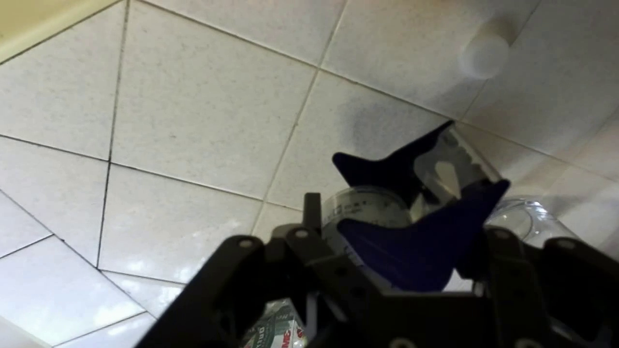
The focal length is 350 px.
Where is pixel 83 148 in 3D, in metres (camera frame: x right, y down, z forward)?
(-0.148, -0.018, 0.231)

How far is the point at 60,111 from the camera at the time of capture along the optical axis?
0.215m

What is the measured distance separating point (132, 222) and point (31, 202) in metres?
0.066

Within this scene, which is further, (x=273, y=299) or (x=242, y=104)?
(x=242, y=104)

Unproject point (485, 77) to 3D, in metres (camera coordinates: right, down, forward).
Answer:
(0.113, -0.064, 0.231)

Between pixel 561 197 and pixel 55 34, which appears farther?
pixel 561 197

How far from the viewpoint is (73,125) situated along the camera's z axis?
0.221 meters

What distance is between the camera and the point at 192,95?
0.719 feet

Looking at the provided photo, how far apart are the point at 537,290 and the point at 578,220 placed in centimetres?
30.4

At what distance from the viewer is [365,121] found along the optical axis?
0.795 feet

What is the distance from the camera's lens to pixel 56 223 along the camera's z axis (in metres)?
0.261

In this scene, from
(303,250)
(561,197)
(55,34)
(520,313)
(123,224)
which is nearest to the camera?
(520,313)

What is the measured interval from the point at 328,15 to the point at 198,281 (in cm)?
16.4

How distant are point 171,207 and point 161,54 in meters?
0.113

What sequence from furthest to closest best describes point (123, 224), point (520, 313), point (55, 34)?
point (123, 224) → point (55, 34) → point (520, 313)

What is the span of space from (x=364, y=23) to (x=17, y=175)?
245mm

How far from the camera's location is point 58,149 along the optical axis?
0.752ft

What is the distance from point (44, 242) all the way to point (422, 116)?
0.969ft

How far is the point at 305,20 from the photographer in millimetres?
202

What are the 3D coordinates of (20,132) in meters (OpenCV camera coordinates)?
(-0.180, -0.027, 0.220)

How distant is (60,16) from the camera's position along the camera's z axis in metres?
0.186

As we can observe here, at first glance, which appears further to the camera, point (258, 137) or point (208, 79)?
point (258, 137)

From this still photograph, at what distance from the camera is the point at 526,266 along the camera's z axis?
99 mm
